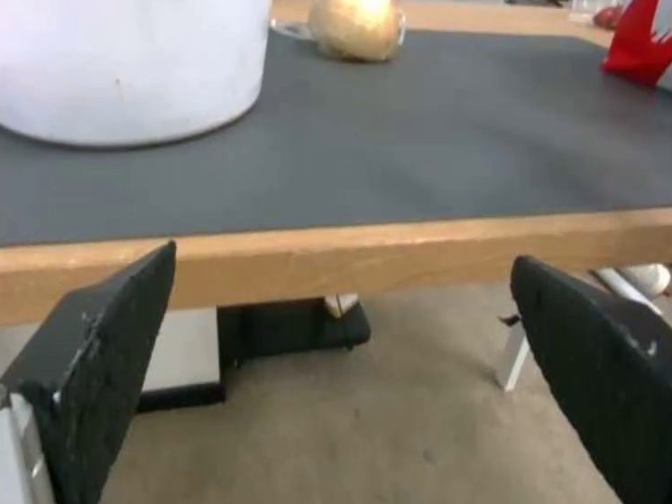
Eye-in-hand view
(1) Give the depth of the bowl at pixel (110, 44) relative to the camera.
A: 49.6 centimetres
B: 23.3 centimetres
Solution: B
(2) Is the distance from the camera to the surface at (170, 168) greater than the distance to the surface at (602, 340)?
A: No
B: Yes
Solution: B
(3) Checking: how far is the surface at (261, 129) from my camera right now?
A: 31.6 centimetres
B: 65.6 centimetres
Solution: A
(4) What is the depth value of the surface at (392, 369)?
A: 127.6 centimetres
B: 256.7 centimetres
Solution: A
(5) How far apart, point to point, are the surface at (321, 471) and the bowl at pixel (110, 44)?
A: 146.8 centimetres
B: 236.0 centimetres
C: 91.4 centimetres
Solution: C
